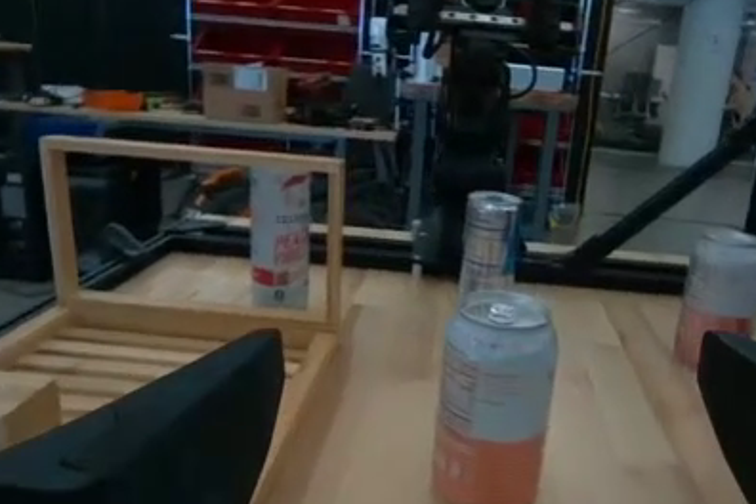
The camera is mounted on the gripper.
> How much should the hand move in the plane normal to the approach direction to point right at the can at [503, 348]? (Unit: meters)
right 0.017 meters, down 0.100 meters
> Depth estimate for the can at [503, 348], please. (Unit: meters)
~0.323 meters
